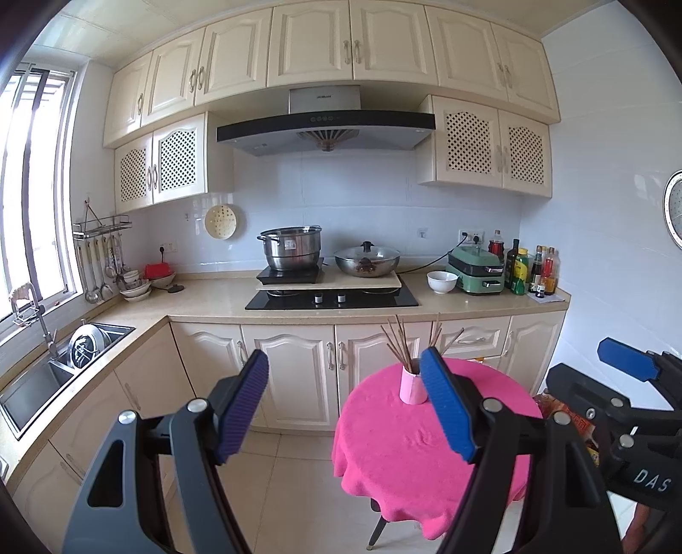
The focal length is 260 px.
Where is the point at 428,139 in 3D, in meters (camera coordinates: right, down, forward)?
(0.401, -0.687, 1.054)

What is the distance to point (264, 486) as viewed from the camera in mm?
952

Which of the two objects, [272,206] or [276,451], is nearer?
[276,451]

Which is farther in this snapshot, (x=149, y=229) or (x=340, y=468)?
(x=149, y=229)

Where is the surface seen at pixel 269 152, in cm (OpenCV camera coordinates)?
(-41.5, -74.6, 130.2)

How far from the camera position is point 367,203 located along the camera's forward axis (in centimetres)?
143.3

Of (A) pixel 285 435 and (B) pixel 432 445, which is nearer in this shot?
(B) pixel 432 445

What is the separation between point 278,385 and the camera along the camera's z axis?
3.805 feet

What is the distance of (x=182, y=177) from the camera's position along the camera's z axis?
1.089 meters

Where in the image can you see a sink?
[34,384]

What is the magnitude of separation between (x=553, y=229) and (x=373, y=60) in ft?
4.107

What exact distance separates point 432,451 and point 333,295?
2.712ft

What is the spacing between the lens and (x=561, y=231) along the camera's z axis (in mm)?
1021

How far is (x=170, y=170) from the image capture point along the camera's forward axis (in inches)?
42.25

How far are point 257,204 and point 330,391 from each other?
3.641 ft

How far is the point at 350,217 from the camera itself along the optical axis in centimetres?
146.1

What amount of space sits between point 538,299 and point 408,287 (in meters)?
0.705

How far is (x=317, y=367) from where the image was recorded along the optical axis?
1.115 m
